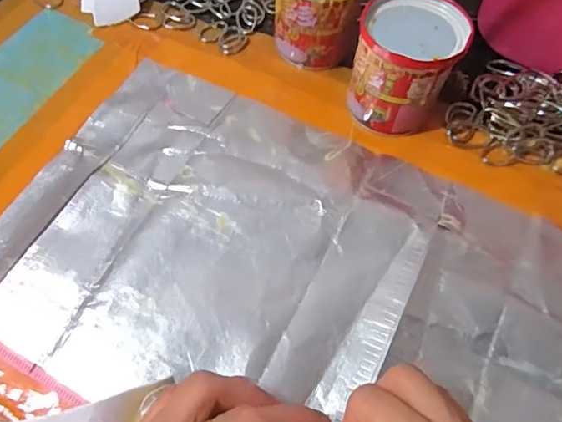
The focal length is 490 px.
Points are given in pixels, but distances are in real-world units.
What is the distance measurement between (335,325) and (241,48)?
9.24 inches

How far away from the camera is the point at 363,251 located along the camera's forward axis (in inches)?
12.72

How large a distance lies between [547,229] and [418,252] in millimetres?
91

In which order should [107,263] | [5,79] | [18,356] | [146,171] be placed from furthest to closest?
[5,79], [146,171], [107,263], [18,356]

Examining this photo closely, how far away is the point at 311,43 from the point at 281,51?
3.6 cm

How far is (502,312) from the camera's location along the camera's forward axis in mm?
308

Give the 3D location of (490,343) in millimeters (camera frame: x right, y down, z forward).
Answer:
(122, 77, 301)

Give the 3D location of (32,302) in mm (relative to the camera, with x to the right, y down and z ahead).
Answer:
(-149, 54, 288)

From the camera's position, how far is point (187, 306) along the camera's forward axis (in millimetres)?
295

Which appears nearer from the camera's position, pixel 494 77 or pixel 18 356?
pixel 18 356

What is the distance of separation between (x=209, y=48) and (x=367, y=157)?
163 millimetres

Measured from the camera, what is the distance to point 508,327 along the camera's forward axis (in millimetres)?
305

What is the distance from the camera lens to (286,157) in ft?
1.144

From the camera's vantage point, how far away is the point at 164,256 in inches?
12.18

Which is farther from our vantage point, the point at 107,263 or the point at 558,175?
the point at 558,175

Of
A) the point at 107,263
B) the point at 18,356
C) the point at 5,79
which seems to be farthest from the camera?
the point at 5,79

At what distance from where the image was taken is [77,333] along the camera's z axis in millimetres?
285

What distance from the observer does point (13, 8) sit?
1.334 ft

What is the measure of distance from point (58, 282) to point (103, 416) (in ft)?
0.288

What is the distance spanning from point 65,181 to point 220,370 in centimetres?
16.3

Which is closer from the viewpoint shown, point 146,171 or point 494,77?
point 146,171

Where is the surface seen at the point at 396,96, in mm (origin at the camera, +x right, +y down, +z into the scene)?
(76, -77, 329)

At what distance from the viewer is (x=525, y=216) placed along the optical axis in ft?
1.120
